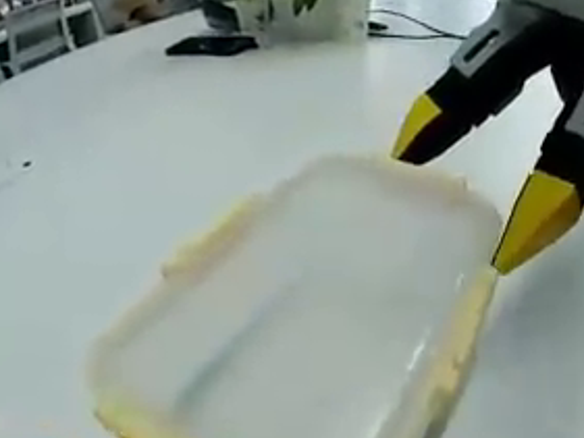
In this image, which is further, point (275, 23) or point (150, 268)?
point (275, 23)

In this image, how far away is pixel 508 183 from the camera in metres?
0.34

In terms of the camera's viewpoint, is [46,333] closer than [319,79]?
Yes

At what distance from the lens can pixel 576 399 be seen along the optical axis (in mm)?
175

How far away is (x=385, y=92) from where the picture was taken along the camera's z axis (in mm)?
519

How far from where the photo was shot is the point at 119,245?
29.5 centimetres

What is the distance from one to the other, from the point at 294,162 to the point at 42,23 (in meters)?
3.13

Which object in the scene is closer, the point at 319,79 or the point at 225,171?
the point at 225,171

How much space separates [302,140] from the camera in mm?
414

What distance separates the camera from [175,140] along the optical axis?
435 mm

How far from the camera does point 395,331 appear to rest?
19.1 cm

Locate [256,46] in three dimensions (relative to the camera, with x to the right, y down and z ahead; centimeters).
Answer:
(-6.1, -31.0, 74.8)

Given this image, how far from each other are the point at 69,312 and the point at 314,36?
0.68m

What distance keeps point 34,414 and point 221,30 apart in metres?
0.87

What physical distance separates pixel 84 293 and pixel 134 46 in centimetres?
80.3

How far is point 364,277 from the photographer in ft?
0.70

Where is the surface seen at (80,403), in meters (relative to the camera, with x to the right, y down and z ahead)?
(-0.107, 0.092, 0.190)

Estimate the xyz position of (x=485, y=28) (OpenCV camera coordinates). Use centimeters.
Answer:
(10.6, -10.6, 20.9)

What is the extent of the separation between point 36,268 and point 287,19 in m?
0.65

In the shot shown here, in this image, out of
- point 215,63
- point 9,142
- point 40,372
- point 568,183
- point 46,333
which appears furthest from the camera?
point 215,63

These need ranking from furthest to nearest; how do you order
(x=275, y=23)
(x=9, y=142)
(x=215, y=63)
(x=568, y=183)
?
1. (x=275, y=23)
2. (x=215, y=63)
3. (x=9, y=142)
4. (x=568, y=183)

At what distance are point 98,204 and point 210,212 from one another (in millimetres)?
104

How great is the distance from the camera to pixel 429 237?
218 mm
